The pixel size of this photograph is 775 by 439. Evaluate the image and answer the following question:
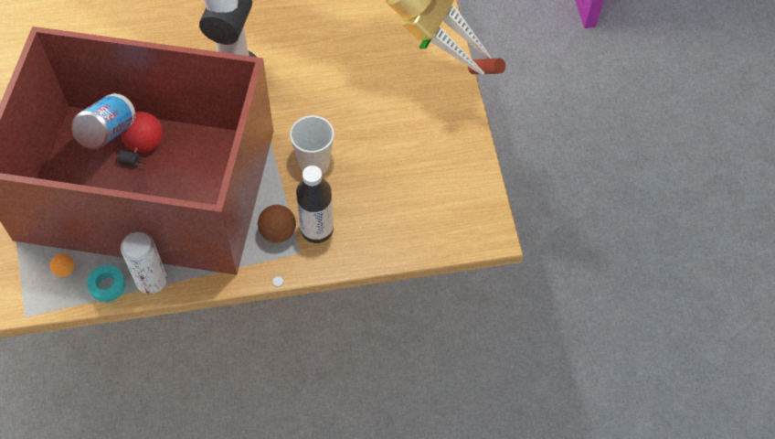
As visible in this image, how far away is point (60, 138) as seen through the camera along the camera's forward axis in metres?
1.91

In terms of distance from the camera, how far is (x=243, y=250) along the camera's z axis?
5.933ft

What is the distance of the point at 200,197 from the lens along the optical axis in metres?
1.86

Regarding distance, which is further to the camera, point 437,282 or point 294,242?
point 437,282

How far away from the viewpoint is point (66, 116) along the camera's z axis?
1.94m

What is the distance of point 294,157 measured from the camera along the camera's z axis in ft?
6.24

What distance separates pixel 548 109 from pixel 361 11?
2.714ft

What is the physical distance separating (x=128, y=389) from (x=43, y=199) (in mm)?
807

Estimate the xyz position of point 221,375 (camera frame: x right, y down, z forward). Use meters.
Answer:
(-0.377, 0.355, 2.364)

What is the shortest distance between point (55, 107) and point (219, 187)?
334 mm

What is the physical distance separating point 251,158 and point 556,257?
3.322ft

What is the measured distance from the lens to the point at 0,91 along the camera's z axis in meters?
1.97

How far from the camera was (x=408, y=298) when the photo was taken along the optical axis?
2465 mm

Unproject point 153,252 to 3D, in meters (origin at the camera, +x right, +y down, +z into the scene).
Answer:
(-0.376, 0.054, 1.666)

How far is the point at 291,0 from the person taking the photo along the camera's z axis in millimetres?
2084

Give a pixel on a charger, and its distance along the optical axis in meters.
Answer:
[130,159], 1.863 meters

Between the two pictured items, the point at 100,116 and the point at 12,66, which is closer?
the point at 100,116

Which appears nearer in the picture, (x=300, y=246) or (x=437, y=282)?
(x=300, y=246)
